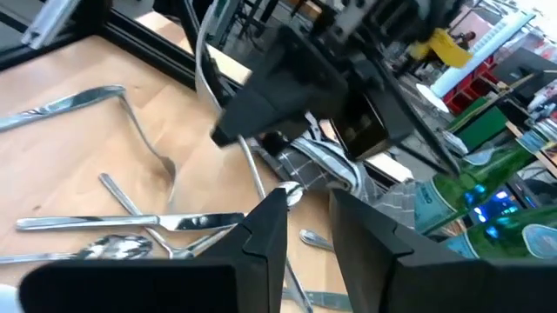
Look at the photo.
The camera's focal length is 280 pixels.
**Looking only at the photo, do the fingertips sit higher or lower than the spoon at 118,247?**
The fingertips are higher in the photo.

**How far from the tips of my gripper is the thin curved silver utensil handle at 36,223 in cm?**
The thin curved silver utensil handle at 36,223 sits 26.9 cm from the gripper's fingertips.

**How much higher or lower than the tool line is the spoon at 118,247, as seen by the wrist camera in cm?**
In the tool frame, the spoon at 118,247's up/down displacement from the approach line is 11.2 cm down.

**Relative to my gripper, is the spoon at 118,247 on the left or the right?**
Relative to my fingers, the spoon at 118,247 is on my left.

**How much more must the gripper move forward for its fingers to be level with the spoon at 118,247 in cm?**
To be level with the spoon at 118,247, the gripper must still advance 11.5 cm.

